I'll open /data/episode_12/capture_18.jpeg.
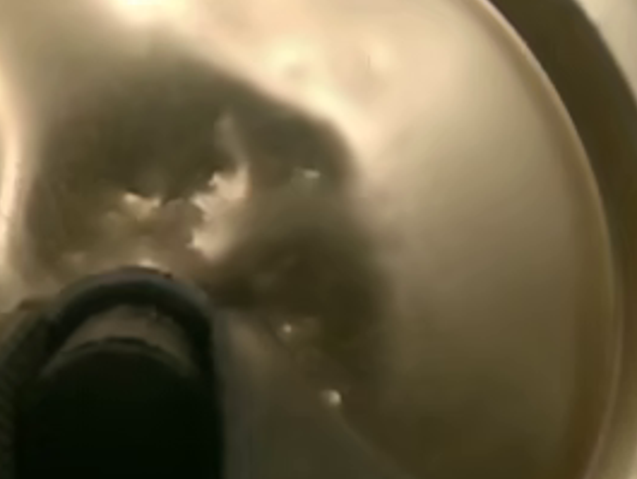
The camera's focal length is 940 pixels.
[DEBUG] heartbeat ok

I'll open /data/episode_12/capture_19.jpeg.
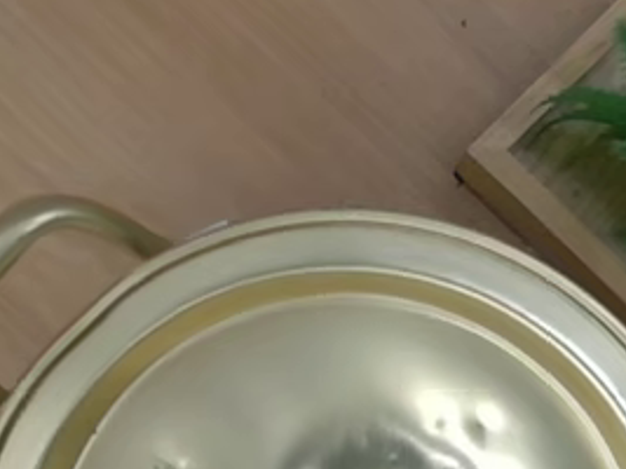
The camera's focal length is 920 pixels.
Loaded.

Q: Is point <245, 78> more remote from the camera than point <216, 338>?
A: Yes.
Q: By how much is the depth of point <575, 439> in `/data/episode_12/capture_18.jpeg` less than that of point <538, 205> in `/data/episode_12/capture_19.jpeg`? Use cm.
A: 10.5 centimetres.
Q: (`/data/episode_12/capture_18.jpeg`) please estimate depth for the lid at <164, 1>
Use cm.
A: Roughly 12.7 centimetres.
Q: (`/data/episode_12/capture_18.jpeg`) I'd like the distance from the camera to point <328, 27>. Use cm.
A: Roughly 13.0 centimetres.
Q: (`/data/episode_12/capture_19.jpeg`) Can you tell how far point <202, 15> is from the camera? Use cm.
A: Roughly 29.2 centimetres.
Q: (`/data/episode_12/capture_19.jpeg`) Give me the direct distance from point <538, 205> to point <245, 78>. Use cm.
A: Roughly 9.8 centimetres.
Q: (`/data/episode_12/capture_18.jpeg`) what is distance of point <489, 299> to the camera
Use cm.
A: Roughly 14.0 centimetres.
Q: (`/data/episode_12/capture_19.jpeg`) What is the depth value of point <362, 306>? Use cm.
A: Roughly 20.4 centimetres.
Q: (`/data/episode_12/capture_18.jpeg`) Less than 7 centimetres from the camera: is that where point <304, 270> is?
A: No.
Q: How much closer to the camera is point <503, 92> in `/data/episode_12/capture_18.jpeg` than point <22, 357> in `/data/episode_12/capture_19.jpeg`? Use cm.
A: 14.2 centimetres.
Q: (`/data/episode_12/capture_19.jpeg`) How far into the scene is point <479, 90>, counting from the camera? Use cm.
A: Roughly 28.4 centimetres.
